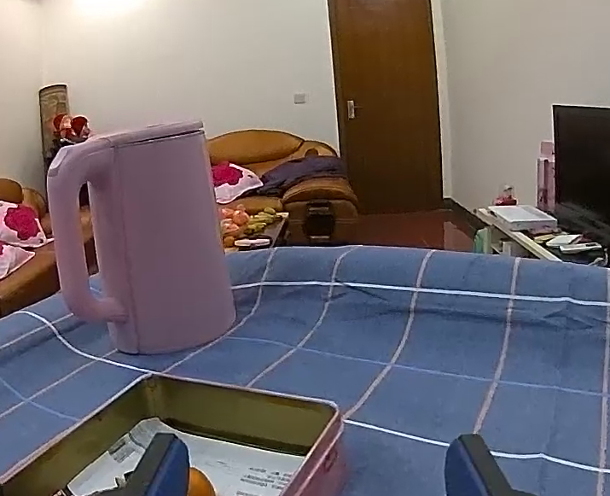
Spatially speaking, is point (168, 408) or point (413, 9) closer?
point (168, 408)

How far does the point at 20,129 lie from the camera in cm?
380.9

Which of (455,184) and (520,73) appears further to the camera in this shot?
(455,184)

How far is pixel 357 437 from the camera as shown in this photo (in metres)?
0.330

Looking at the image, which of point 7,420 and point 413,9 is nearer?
point 7,420

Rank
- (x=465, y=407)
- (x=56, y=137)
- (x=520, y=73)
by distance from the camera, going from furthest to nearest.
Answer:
(x=56, y=137) > (x=520, y=73) > (x=465, y=407)

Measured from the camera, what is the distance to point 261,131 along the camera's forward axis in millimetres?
4111

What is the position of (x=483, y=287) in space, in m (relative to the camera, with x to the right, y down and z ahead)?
(0.159, 0.033, 0.449)

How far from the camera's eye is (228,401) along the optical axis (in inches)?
12.84

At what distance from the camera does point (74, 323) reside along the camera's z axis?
1.754 feet

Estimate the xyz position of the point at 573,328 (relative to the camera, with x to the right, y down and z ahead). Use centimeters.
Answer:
(22.3, 6.2, 39.1)

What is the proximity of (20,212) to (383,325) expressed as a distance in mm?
3078

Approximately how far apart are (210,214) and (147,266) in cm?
8.1

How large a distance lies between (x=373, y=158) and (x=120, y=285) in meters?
4.117

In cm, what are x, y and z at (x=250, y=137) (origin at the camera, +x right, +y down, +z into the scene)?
(-42.8, -87.1, 406.8)

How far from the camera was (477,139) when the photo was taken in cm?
365.8

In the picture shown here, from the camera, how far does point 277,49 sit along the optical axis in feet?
13.809

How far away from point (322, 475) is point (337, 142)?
14.055 feet

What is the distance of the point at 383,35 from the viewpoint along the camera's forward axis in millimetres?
4200

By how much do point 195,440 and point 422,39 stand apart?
175.71 inches

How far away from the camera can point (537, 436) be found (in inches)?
11.95

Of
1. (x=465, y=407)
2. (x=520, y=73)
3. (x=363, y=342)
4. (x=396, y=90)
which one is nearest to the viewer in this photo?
(x=465, y=407)

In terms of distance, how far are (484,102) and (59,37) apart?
3.629 metres
